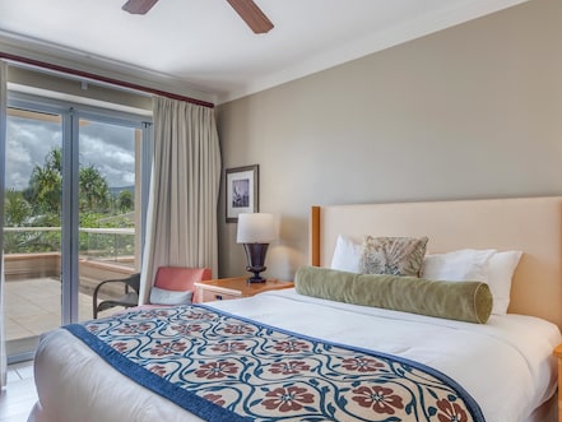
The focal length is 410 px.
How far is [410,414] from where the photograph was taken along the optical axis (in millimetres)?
1008

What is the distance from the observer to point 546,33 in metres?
2.16

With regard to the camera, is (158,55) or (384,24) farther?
(158,55)

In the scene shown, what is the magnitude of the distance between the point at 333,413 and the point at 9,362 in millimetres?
3626

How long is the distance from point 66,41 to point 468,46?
2.92 m

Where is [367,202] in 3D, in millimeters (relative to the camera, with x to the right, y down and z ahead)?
(662, -66, 3037)

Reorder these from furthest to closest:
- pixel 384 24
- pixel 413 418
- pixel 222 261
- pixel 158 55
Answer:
1. pixel 222 261
2. pixel 158 55
3. pixel 384 24
4. pixel 413 418

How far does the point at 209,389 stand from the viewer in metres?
1.17

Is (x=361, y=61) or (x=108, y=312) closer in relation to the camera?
(x=361, y=61)

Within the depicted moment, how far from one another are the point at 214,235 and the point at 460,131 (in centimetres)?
271

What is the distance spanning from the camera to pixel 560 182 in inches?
81.6

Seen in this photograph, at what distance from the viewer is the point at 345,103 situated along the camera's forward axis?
3232 mm

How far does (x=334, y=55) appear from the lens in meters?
3.30

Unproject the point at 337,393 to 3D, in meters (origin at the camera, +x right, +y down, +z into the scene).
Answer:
(0.15, 0.49, 1.08)

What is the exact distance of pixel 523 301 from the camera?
2.10 meters

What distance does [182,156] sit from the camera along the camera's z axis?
13.6 feet

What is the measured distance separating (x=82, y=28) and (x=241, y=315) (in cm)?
239

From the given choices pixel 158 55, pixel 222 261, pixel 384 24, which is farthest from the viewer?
pixel 222 261

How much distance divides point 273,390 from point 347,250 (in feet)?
5.60

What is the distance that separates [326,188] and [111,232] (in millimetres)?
2183

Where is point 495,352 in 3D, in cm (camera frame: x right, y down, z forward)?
(81, 54, 146)

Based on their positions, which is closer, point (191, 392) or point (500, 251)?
point (191, 392)

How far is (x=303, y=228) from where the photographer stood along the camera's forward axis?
3.57 meters
